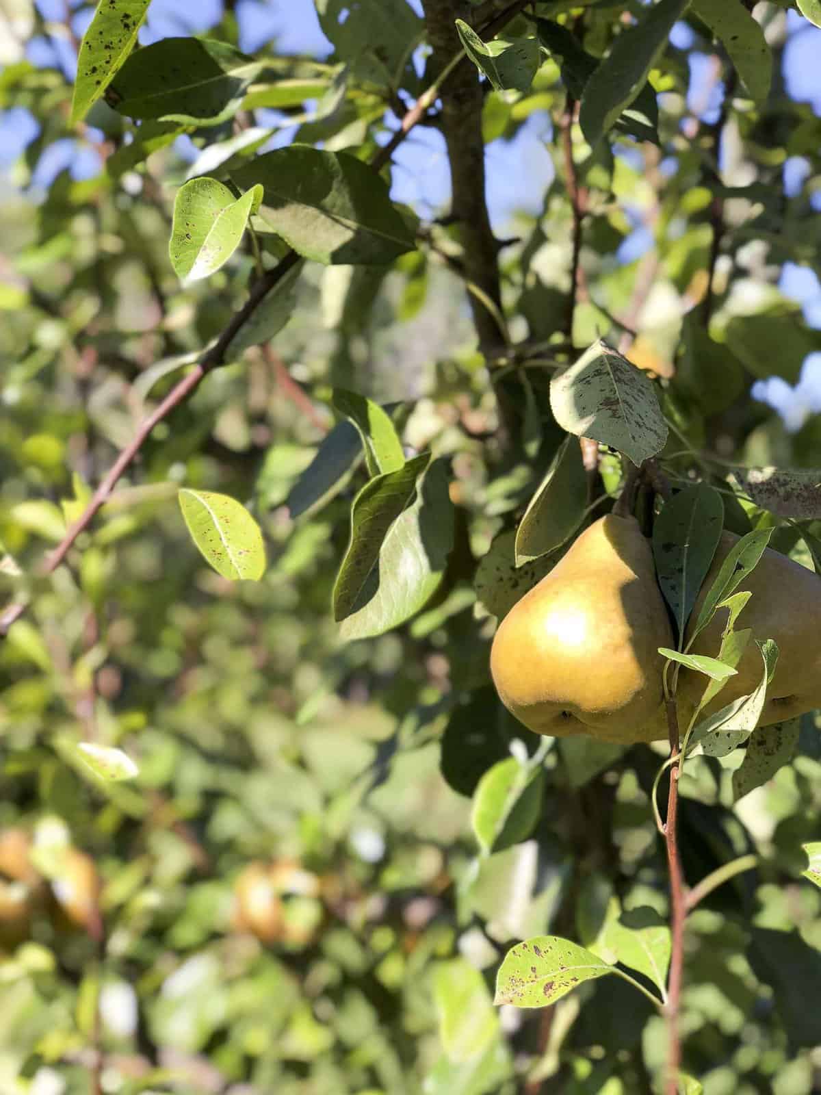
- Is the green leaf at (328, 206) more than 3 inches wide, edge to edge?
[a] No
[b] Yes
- [a]
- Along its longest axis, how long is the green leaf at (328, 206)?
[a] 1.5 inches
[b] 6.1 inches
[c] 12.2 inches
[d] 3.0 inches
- [d]
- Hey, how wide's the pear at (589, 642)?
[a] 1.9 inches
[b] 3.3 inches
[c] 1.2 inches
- [b]
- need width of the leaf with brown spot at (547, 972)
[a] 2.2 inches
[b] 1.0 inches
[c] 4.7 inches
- [b]
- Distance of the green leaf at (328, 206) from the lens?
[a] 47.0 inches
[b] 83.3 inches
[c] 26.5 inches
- [c]
